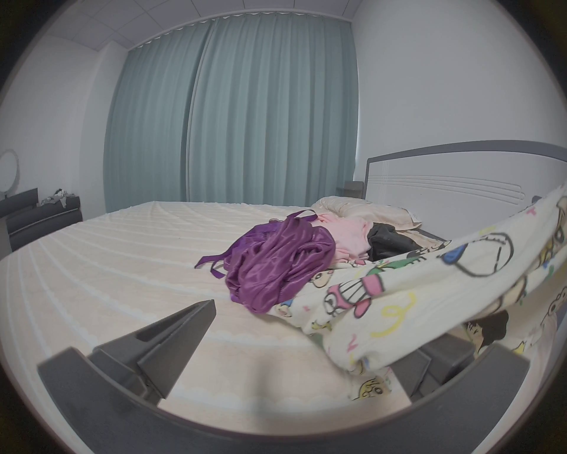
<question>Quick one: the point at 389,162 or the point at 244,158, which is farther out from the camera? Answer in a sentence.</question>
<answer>It would be the point at 244,158.</answer>
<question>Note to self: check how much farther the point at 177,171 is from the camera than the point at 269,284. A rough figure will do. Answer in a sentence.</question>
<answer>It's 1.2 meters farther away.</answer>
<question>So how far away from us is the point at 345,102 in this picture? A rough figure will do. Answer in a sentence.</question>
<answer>The camera is 1.3 meters from the point at 345,102.</answer>
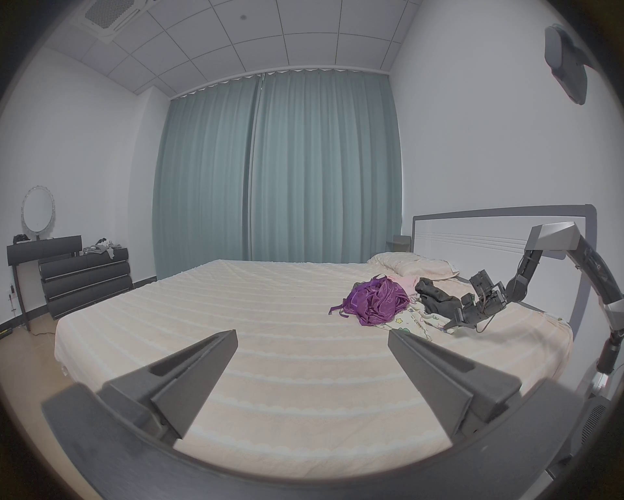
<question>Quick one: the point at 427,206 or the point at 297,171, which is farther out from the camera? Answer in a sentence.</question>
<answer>It would be the point at 297,171.</answer>
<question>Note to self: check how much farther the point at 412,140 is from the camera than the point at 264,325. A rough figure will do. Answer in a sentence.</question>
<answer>It's 0.9 meters farther away.</answer>
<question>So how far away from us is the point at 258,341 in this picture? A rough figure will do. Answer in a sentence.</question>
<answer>The camera is 0.4 meters from the point at 258,341.</answer>
